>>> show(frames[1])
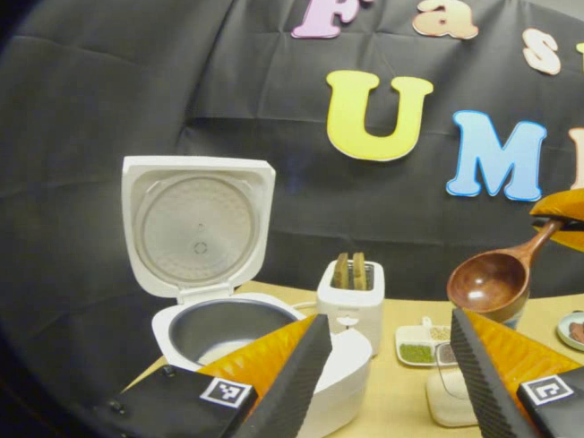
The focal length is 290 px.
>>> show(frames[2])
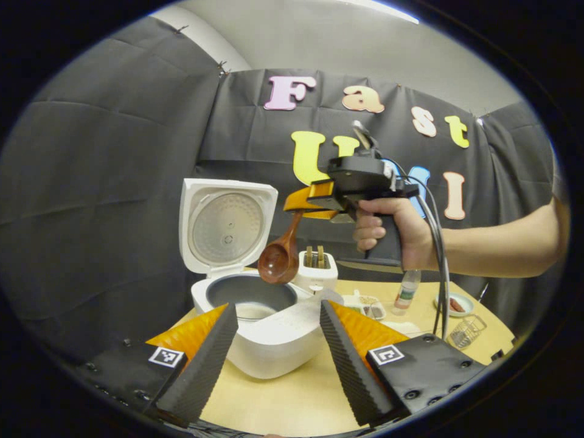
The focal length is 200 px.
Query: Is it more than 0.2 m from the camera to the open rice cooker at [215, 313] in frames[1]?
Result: Yes
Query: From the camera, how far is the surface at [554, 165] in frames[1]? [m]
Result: About 0.670 m
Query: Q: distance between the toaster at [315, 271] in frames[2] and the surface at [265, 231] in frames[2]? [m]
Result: About 0.217 m
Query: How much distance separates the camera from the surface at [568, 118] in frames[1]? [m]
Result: About 0.613 m
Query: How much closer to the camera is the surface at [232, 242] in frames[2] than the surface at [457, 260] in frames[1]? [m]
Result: 0.337 m
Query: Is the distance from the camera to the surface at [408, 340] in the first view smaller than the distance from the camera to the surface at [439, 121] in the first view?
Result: Yes
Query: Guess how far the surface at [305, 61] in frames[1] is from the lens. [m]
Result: About 0.876 m
